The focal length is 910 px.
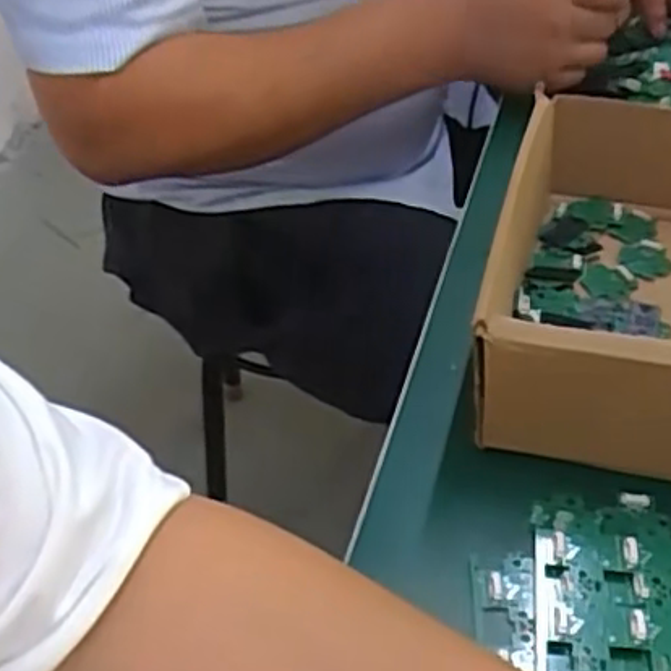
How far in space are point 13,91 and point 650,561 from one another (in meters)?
1.607

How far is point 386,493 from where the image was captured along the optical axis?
0.389m

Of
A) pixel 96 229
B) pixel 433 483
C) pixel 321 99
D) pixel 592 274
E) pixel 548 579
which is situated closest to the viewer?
pixel 548 579

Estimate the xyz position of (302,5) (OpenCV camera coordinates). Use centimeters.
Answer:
(-2.5, -26.5, 73.0)

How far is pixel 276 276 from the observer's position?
805 millimetres

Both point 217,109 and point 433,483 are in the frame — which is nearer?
point 433,483

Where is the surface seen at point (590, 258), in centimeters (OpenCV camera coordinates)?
(13.8, -4.2, 47.9)

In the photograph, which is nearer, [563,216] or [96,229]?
[563,216]

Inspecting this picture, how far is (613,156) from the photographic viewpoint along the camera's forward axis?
0.493 metres

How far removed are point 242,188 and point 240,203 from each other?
0.55 inches

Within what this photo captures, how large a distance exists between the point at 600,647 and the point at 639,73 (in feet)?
1.425

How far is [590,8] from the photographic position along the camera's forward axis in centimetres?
57.8

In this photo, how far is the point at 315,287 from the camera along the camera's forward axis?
0.792 m

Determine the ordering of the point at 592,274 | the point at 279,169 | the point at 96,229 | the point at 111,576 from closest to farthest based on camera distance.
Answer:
the point at 111,576 < the point at 592,274 < the point at 279,169 < the point at 96,229

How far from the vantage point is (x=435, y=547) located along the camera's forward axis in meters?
0.370

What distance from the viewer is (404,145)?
0.849 metres

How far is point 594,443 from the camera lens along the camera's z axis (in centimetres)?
37.7

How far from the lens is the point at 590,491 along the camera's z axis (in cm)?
37.6

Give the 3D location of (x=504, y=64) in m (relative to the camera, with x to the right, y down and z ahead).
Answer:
(0.115, -0.183, 0.601)

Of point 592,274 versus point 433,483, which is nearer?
point 433,483

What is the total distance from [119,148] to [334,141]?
0.742 feet

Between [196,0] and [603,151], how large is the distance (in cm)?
30.5

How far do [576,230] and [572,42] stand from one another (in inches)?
6.40
